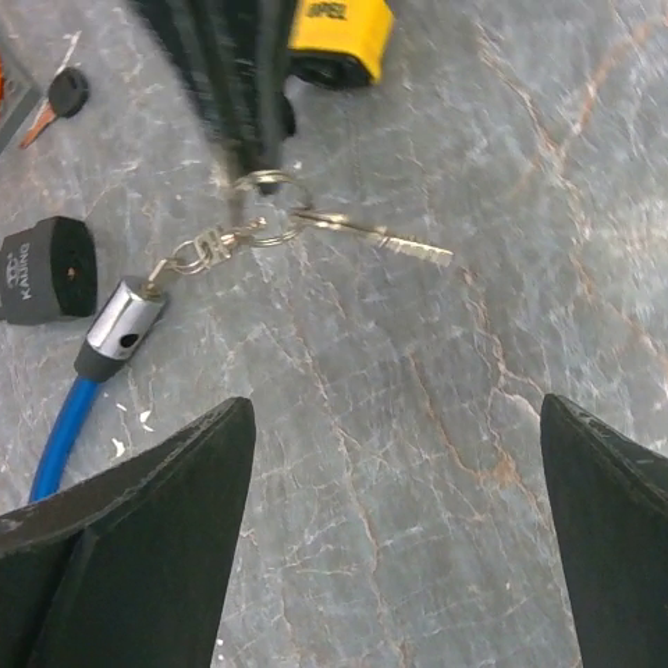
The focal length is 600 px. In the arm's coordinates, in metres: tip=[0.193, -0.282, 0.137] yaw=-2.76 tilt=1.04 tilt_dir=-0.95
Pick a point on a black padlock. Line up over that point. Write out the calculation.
Black padlock: pixel (35, 281)
Where the gripper would land: (504, 405)
Error right in the picture ≈ -0.248 m
Error up in the picture ≈ 0.069 m
Picture right, in the arm's axes = (cos(yaw), sin(yaw)) = (cos(-2.76), sin(-2.76)) = (-0.928, -0.372)
Picture up, in the arm's axes = (-sin(yaw), cos(yaw)) = (0.372, -0.928)
Move = error right × picture right + error up × picture up = -0.248 × (-0.928, -0.372) + 0.069 × (0.372, -0.928) = (0.256, 0.028) m
Target = tip + move = (0.193, -0.282) + (0.256, 0.028) = (0.449, -0.254) m
Distance to move = √(0.256² + 0.028²) = 0.258 m
Lined up already (within 0.02 m)? 0.258 ≥ 0.02, so no
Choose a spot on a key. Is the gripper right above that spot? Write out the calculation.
Key: pixel (379, 237)
Where the gripper would land: (504, 405)
Error right in the picture ≈ -0.057 m
Error up in the picture ≈ 0.081 m
Picture right, in the arm's axes = (cos(yaw), sin(yaw)) = (cos(-2.76), sin(-2.76)) = (-0.928, -0.372)
Picture up, in the arm's axes = (-sin(yaw), cos(yaw)) = (0.372, -0.928)
Move = error right × picture right + error up × picture up = -0.057 × (-0.928, -0.372) + 0.081 × (0.372, -0.928) = (0.083, -0.054) m
Target = tip + move = (0.193, -0.282) + (0.083, -0.054) = (0.276, -0.336) m
Distance to move = √(0.083² + (-0.054)²) = 0.099 m
Lined up (within 0.02 m)? 0.099 ≥ 0.02, so no
